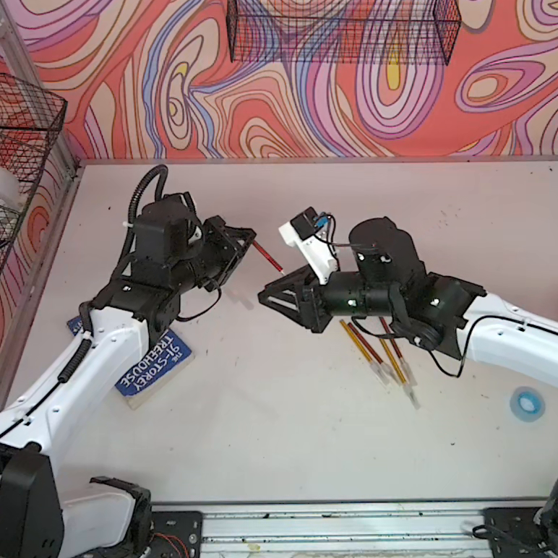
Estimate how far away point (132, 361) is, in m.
0.567
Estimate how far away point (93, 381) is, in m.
0.498
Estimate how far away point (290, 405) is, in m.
0.887
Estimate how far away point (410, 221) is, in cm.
112.2
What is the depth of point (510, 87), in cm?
113.0
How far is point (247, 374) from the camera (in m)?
0.908
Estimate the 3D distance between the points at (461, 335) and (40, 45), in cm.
94.0
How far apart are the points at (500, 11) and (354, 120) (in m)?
0.365
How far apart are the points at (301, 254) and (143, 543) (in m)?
0.424
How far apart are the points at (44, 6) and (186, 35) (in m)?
0.255
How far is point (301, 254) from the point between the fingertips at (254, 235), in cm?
17.7
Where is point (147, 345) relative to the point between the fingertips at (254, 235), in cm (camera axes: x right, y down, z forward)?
-9.8, 11.0, -23.7
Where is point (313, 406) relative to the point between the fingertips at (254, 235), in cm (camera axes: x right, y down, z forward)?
9.4, 28.5, 5.3
